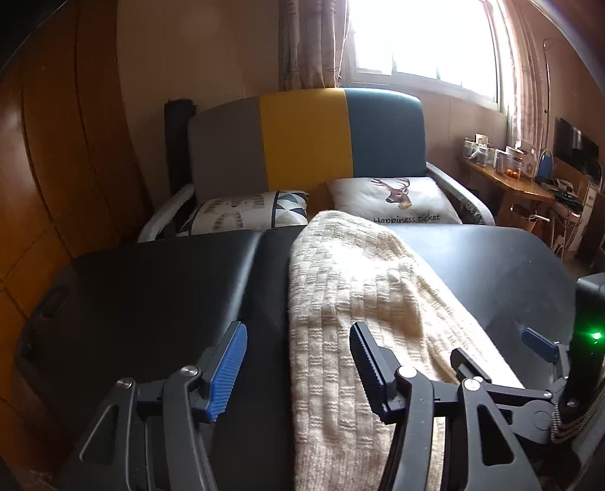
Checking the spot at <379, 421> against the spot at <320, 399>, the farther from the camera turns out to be the spot at <320, 399>.
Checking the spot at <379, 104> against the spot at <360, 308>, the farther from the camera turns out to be the spot at <379, 104>.
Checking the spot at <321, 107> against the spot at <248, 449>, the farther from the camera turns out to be the spot at <321, 107>.
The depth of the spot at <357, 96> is 828 mm.
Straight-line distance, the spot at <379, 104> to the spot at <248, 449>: 1194 mm.
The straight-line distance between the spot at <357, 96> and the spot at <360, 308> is 980 mm.
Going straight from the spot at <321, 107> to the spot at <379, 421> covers 1068 mm.
